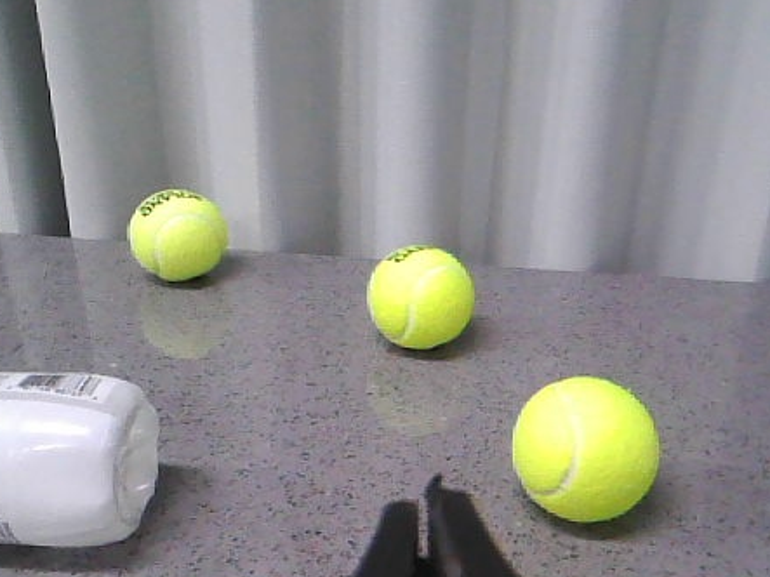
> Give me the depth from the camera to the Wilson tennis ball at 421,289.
52.1cm.
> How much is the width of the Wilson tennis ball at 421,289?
6.7cm.
